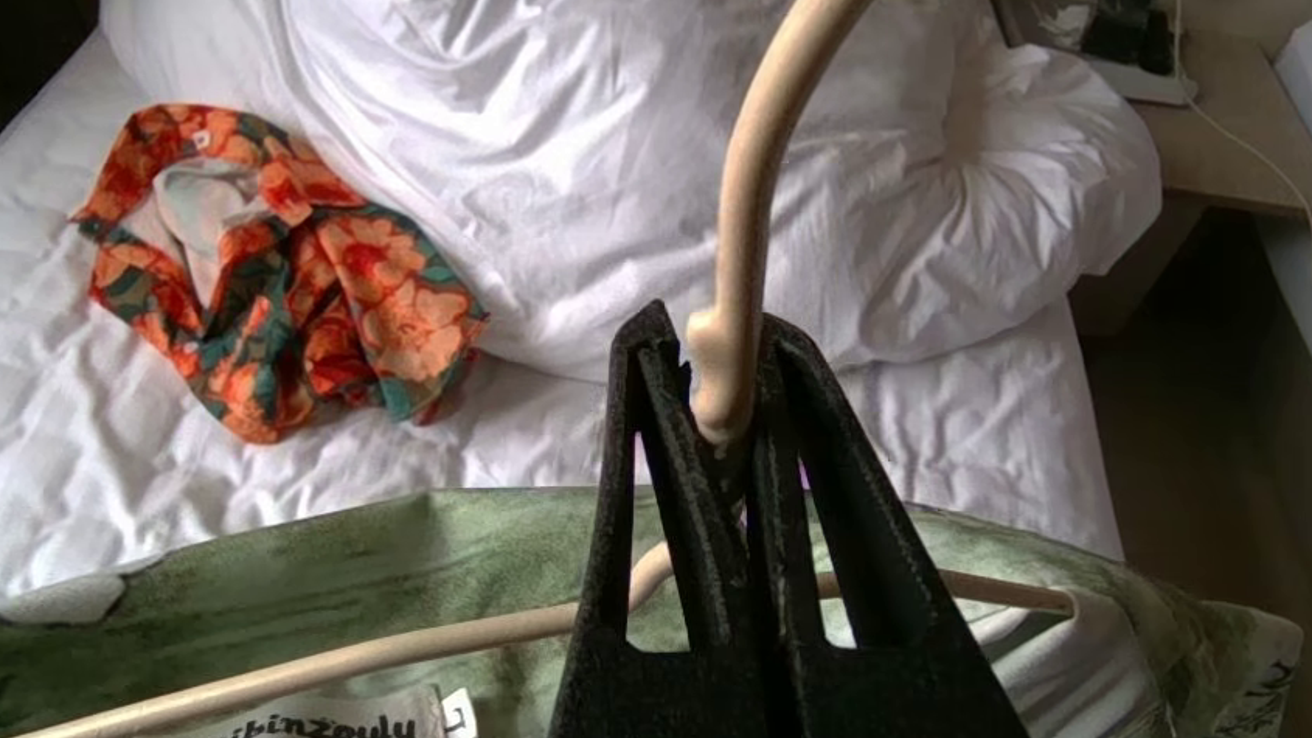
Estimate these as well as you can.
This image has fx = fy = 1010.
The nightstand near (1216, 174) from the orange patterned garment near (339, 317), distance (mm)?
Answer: 1233
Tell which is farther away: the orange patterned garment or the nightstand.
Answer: nightstand
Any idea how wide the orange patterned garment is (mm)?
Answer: 229
